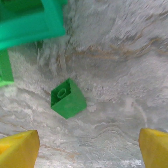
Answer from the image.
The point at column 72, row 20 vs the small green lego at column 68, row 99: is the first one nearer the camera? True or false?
False
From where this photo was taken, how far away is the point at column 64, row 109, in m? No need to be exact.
0.16 metres
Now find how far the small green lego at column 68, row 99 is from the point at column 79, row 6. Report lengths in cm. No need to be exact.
12 centimetres
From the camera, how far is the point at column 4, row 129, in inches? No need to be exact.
8 inches
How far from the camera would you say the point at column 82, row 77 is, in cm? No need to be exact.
18 centimetres
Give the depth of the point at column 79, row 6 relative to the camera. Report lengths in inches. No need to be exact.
7 inches
